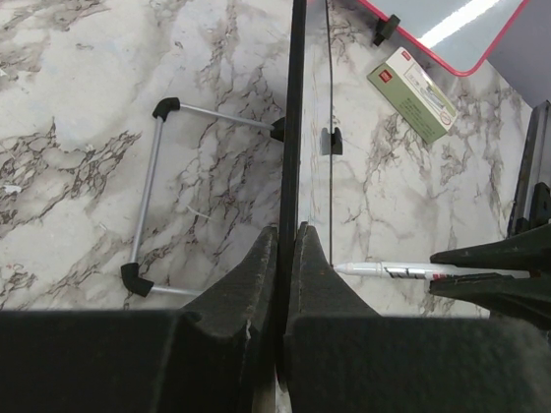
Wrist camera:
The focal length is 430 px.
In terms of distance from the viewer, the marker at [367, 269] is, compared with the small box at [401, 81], closer.
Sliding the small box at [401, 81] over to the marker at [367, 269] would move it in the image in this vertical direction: down.
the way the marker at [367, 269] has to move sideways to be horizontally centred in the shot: left.
